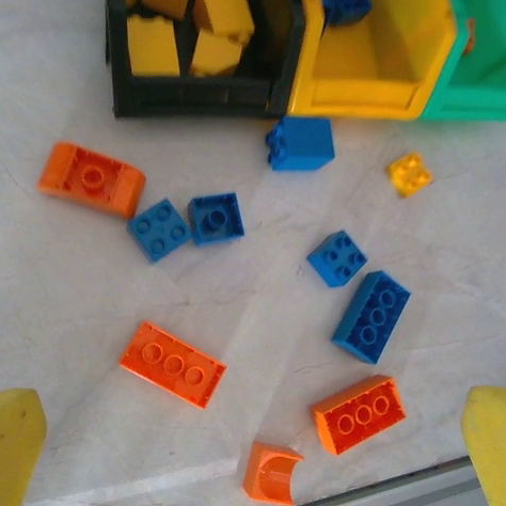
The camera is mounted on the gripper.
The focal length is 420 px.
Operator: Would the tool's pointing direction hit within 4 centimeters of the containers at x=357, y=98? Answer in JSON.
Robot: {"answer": false}
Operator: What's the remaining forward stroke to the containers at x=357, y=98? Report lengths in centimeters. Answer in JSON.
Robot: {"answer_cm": 26}
